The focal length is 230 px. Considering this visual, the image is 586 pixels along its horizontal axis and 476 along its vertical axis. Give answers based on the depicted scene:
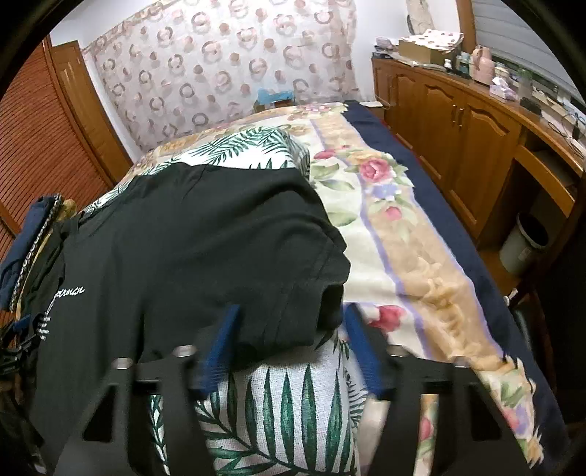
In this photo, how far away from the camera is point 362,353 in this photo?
7.7cm

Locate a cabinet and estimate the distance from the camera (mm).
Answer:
(468, 124), 663 mm

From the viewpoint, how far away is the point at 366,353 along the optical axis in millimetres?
74

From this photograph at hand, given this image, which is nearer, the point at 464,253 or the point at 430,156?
the point at 464,253

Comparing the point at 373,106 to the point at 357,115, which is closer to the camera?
the point at 357,115

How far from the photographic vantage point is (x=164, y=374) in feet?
0.192

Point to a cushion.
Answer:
(286, 409)

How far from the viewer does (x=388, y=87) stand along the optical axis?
1.277 meters

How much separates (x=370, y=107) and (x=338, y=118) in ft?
2.643

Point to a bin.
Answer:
(523, 241)

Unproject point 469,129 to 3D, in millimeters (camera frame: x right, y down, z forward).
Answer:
(771, -524, 668)

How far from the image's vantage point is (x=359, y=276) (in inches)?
17.51

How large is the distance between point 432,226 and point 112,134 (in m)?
2.407

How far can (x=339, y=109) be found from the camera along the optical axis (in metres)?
1.038

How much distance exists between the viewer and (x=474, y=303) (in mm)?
340

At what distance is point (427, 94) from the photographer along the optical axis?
2.847 ft

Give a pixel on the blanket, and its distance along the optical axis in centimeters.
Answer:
(403, 234), 48.5 centimeters

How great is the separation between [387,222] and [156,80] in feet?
6.718

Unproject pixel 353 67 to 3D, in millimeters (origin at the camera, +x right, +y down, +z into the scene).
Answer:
(476, -1441, 1342)

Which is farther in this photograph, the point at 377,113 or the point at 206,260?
the point at 377,113

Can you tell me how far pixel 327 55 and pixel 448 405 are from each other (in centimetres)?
196.3
